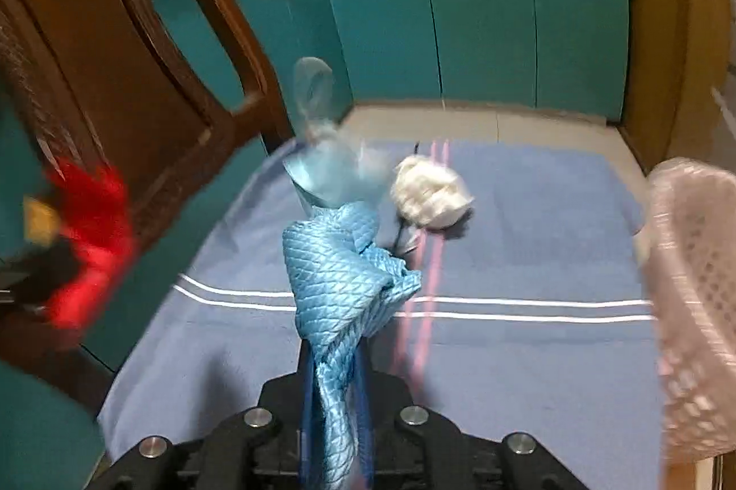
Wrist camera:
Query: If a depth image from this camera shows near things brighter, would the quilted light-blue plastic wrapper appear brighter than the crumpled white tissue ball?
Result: yes
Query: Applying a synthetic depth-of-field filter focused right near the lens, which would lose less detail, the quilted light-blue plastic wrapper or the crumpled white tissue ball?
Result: the quilted light-blue plastic wrapper
